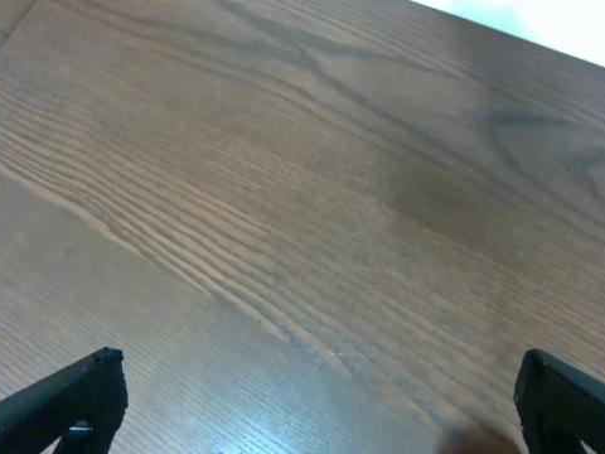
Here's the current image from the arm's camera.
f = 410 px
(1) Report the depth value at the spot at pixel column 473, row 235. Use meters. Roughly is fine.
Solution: 0.35
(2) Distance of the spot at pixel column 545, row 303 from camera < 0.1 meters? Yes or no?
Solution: No.
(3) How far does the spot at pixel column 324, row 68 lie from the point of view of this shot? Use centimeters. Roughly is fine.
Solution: 41
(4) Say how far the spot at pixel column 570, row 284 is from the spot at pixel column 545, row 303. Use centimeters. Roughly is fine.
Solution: 3
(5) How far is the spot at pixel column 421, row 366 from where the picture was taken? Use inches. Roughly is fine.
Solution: 13
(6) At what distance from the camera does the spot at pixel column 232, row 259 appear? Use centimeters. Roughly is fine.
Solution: 37
